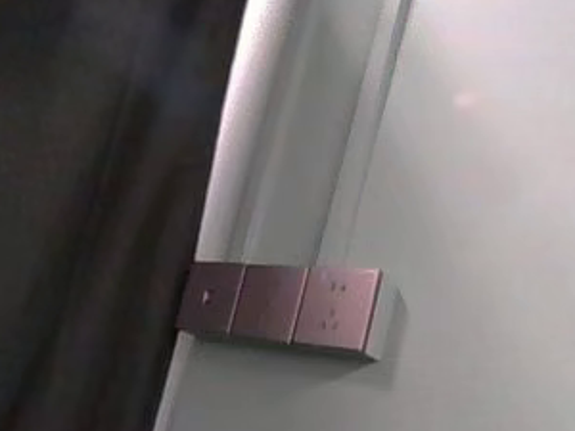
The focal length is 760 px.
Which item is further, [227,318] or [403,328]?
[227,318]

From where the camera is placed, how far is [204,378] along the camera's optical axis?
2.896 feet

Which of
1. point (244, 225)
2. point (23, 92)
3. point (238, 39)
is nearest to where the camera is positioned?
point (23, 92)

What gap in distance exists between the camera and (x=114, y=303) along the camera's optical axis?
856mm

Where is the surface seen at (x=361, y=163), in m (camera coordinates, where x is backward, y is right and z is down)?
(-0.862, 0.082, -0.056)

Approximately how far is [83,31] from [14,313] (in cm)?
32.3

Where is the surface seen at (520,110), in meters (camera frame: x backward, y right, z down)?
(-0.777, 0.232, -0.104)

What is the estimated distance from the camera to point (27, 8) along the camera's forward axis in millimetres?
821

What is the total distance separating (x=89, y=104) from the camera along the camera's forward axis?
0.859 meters

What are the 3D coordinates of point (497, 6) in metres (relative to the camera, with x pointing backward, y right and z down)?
(-0.838, 0.223, -0.220)

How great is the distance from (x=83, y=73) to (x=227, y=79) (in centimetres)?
19.2

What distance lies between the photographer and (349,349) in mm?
736

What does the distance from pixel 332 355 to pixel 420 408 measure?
11.2 cm

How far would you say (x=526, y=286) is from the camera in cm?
70.5

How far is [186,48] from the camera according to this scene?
0.944 metres

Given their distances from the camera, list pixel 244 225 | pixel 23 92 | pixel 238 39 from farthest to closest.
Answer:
pixel 238 39 → pixel 244 225 → pixel 23 92

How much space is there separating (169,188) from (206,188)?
0.048 meters

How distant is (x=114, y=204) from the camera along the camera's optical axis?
2.850ft

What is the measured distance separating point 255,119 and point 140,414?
38.8 cm

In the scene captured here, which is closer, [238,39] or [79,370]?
[79,370]

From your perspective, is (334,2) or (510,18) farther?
(334,2)

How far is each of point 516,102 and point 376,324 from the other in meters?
0.265

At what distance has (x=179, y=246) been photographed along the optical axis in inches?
35.42
